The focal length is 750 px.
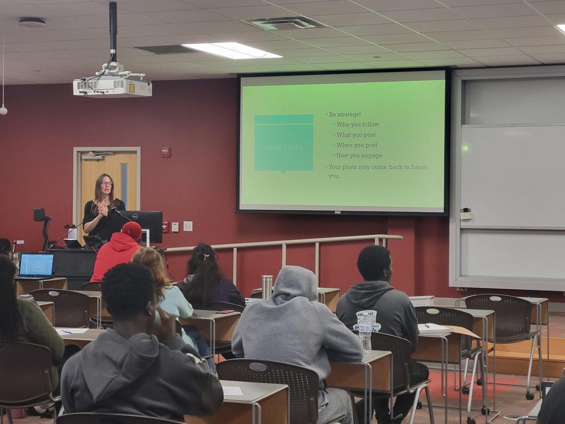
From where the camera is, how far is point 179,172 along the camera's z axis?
32.4ft

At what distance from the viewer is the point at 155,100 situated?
994 centimetres

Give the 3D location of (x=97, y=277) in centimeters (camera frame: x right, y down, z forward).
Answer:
(-148, 52, 604)

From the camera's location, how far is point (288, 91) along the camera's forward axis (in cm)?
902

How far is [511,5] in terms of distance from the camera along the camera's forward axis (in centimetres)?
577

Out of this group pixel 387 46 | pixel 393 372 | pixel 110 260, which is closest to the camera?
pixel 393 372

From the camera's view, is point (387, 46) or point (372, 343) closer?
point (372, 343)

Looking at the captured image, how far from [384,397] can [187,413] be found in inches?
66.7

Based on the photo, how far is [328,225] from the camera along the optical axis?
9.20 metres

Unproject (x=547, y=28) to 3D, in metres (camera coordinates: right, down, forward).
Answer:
(2.29, -1.59, 6.49)

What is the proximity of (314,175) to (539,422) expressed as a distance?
7181mm

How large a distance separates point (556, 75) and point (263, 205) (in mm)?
3672

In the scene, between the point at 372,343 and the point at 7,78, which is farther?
the point at 7,78

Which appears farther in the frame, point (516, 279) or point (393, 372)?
point (516, 279)

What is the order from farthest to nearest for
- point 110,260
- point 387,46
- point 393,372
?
1. point 387,46
2. point 110,260
3. point 393,372

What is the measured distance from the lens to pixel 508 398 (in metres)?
5.35

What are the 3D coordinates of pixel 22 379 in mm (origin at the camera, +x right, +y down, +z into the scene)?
(-1259, 808, 3645)

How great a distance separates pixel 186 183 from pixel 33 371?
20.8 ft

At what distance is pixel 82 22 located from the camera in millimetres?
6430

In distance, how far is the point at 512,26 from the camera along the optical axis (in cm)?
646

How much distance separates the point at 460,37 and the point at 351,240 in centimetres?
260

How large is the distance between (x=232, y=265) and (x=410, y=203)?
7.78 ft

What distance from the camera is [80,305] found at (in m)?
5.34
